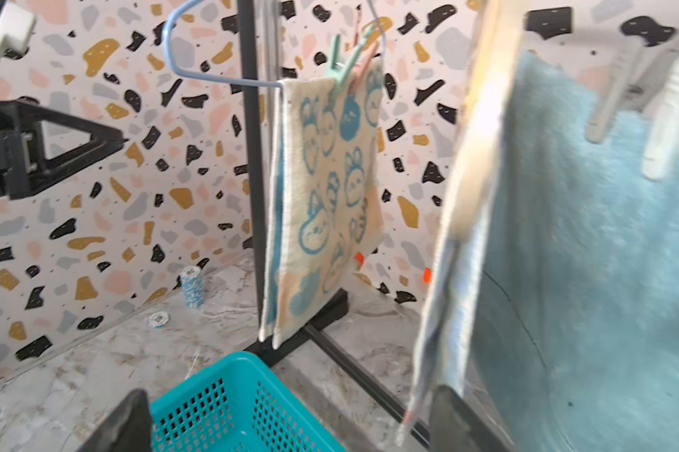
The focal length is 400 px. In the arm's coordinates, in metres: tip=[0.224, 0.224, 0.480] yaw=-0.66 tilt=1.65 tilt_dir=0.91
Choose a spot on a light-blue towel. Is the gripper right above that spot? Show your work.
Light-blue towel: pixel (657, 287)
Going straight down, the gripper lands: below the picture
Error right in the picture ≈ 0.186 m
Error up in the picture ≈ 0.104 m
Picture right, in the arm's axes = (cos(yaw), sin(yaw)) = (cos(-0.66), sin(-0.66)) = (0.790, -0.613)
Picture up, in the arm's axes = (-sin(yaw), cos(yaw)) = (0.613, 0.790)
Move = error right × picture right + error up × picture up = 0.186 × (0.790, -0.613) + 0.104 × (0.613, 0.790) = (0.211, -0.032) m
Goal = tip + move = (0.224, 0.224) + (0.211, -0.032) = (0.435, 0.192) m
Distance to move = √(0.211² + (-0.032)²) = 0.213 m
Lined up (within 0.02 m)? 0.213 ≥ 0.02, so no
